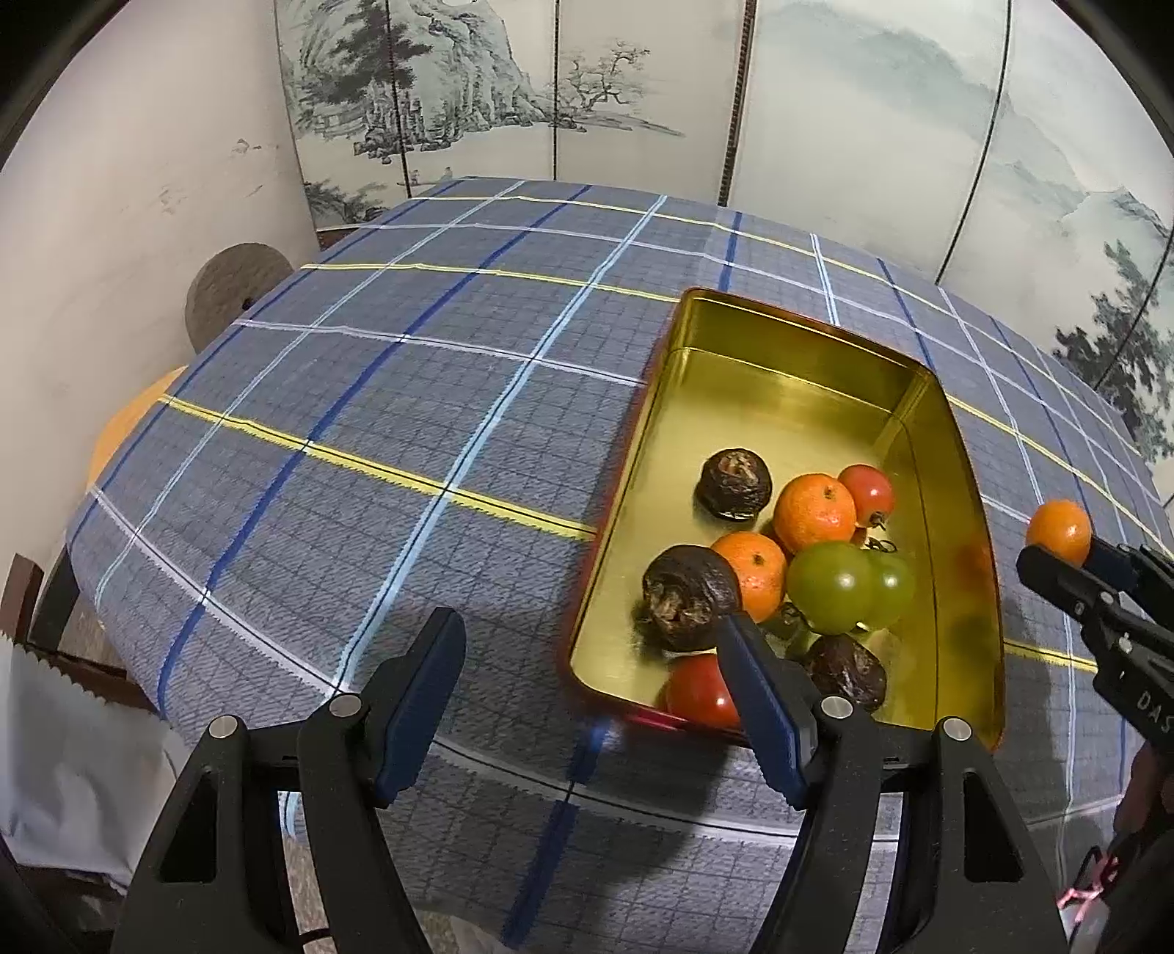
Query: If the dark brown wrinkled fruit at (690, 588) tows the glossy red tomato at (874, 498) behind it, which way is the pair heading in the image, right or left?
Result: left
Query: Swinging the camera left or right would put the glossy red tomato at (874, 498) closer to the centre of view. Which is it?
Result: right
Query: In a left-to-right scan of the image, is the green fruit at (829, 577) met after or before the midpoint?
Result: after
